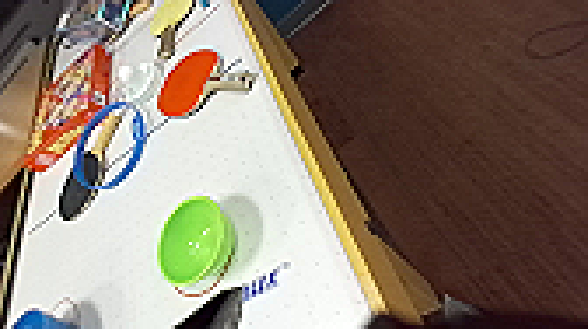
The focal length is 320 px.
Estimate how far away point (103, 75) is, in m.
0.831
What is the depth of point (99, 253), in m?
0.558
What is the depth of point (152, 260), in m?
0.479
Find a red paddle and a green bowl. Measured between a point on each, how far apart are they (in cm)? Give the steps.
Red paddle: pixel (197, 78), depth ≈ 60.1 cm
Green bowl: pixel (197, 243), depth ≈ 42.9 cm
Gap across the image ≈ 27.6 cm
Depth gap = 60.1 - 42.9 = 17.2 cm
Total distance = √(gap across the image² + depth gap²) = √(27.6² + 17.2²) = 32.5 cm
